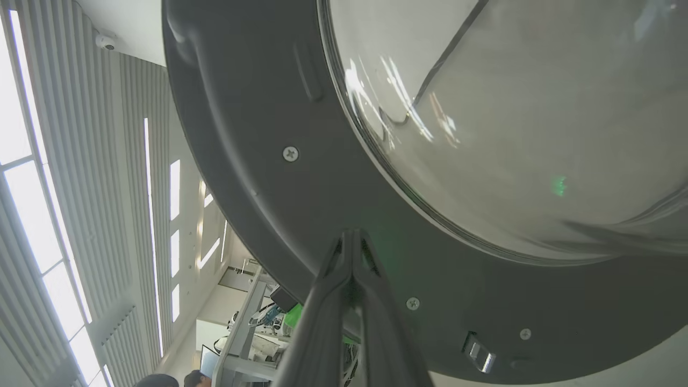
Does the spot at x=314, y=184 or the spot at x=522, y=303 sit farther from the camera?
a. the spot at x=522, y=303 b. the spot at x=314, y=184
a
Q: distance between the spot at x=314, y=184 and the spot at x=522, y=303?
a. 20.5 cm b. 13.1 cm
b
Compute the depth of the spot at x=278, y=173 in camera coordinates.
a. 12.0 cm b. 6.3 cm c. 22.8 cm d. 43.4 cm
a
